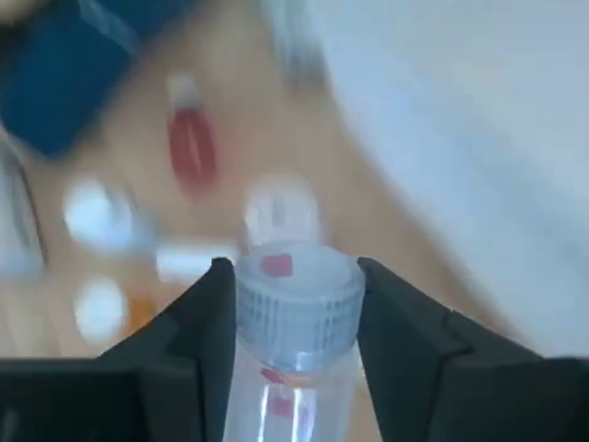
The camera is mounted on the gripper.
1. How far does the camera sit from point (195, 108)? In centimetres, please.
It's 44.5 centimetres away.
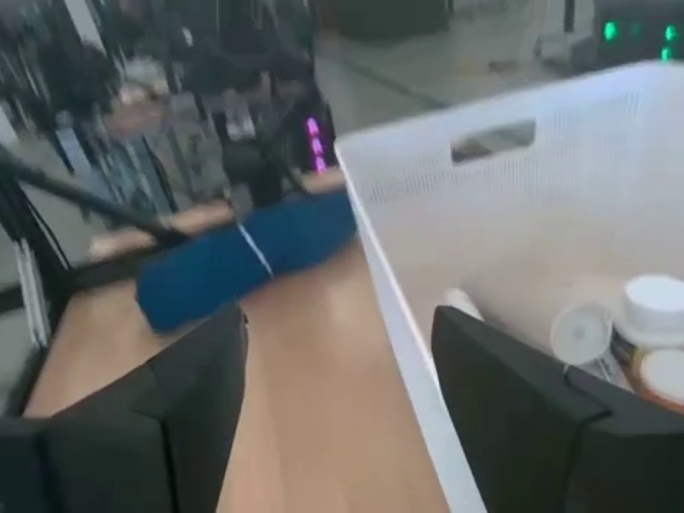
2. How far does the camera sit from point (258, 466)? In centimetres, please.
It's 40.2 centimetres away.
